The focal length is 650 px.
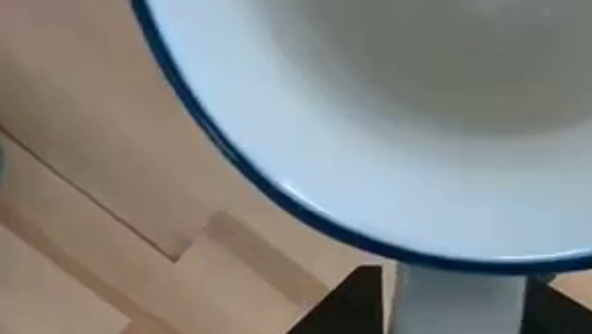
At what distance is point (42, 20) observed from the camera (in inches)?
13.41

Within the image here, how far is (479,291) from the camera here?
8.5 cm

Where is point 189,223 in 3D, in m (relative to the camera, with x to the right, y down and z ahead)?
(-0.054, 0.030, 0.353)

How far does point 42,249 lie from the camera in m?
0.372

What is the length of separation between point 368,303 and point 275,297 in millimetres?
272

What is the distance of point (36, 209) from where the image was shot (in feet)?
1.204

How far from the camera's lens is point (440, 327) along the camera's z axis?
3.34 inches

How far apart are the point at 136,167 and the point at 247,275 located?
0.264 ft

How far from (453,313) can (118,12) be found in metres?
0.286

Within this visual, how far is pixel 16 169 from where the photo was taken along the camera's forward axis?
14.31 inches

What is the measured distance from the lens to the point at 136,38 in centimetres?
33.4

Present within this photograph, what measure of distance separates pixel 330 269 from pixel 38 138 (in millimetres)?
165

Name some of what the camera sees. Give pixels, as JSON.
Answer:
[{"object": "patterned mug", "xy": [535, 28]}]

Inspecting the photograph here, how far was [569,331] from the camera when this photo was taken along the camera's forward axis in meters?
0.077

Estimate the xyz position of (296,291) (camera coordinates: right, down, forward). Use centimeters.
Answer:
(0.2, 6.7, 35.2)
